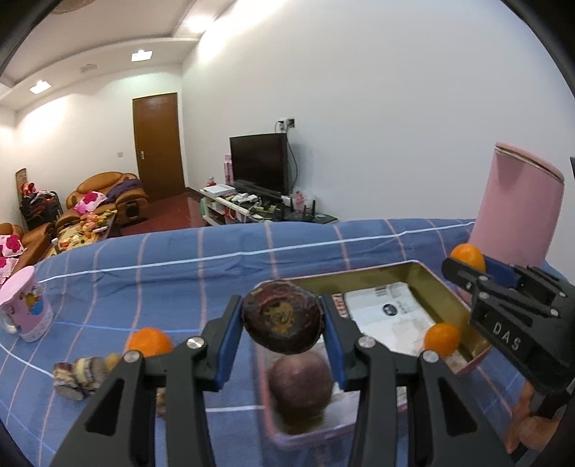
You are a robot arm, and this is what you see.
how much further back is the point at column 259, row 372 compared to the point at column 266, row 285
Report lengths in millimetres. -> The difference in camera distance, the point at column 259, row 372 minus the point at column 266, row 285, is 62 mm.
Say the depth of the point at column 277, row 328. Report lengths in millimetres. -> Looking through the camera, the point at column 277, row 328 is about 98 mm away.
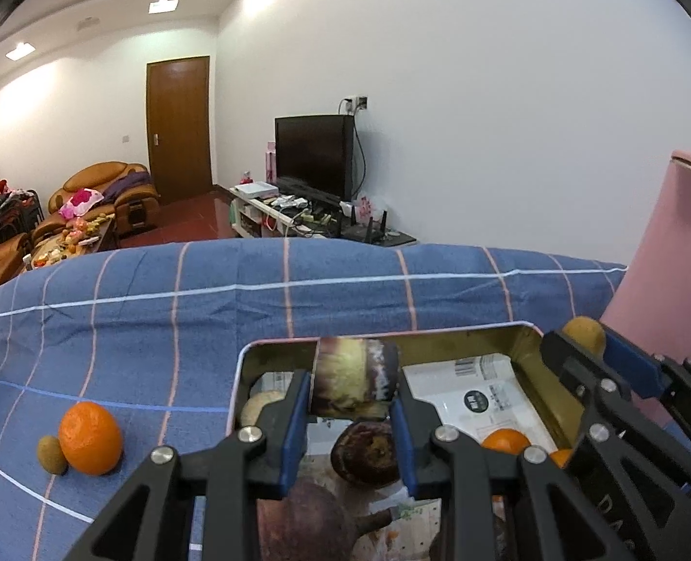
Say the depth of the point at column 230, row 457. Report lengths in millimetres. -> Looking through the camera, the point at column 230, row 457 is about 63 mm away.
